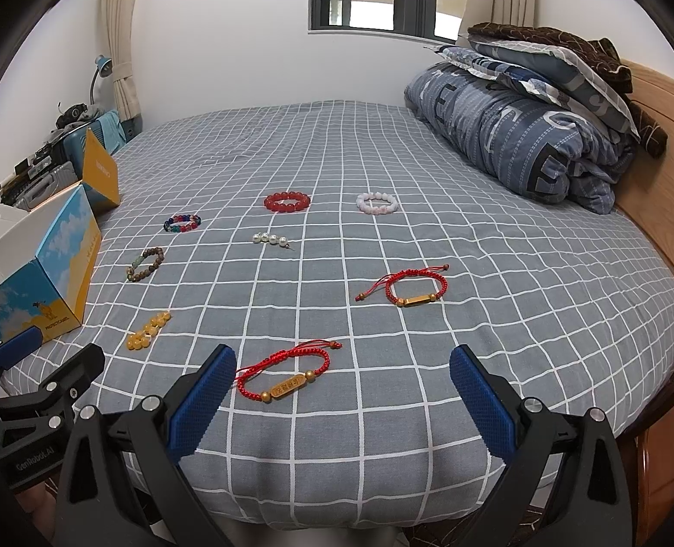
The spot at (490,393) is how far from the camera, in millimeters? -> Approx. 71 millimeters.
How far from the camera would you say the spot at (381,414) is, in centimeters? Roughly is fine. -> Approx. 17 centimeters.
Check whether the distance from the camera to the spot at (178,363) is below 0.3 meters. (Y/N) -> Y.
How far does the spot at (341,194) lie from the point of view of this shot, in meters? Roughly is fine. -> Approx. 0.45 meters.
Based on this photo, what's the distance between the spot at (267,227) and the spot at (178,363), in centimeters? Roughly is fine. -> Approx. 22 centimeters.
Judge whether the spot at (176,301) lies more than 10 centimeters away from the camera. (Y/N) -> Y.
